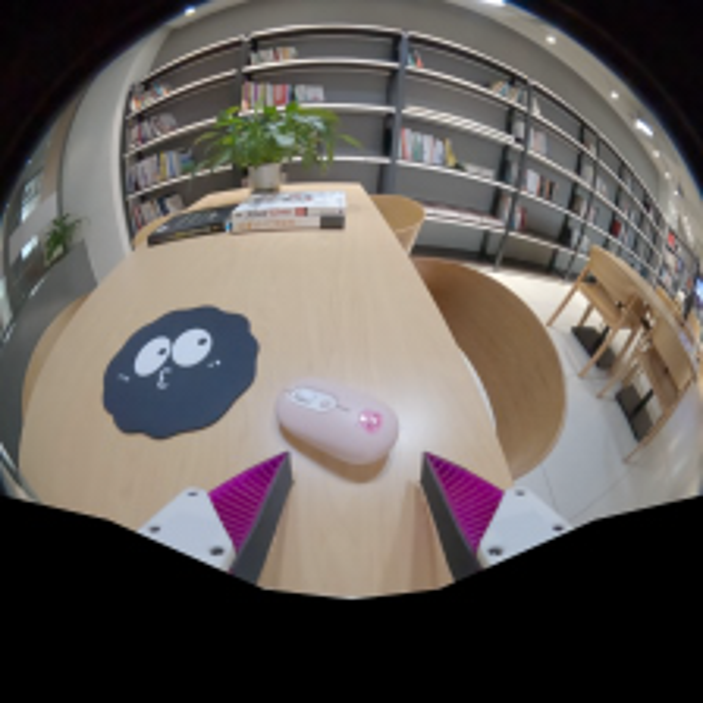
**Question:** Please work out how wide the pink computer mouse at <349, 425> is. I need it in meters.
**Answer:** Around 0.055 m, I'd say.

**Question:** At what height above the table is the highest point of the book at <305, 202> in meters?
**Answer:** It reaches 0.054 m.

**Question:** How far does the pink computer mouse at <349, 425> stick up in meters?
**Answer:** It stands 0.037 m high.

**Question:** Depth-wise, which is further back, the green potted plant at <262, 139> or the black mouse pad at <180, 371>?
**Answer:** the green potted plant

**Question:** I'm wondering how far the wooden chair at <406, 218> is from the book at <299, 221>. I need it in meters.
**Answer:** Roughly 0.525 m.

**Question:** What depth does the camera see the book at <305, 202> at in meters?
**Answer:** Close to 0.568 m.

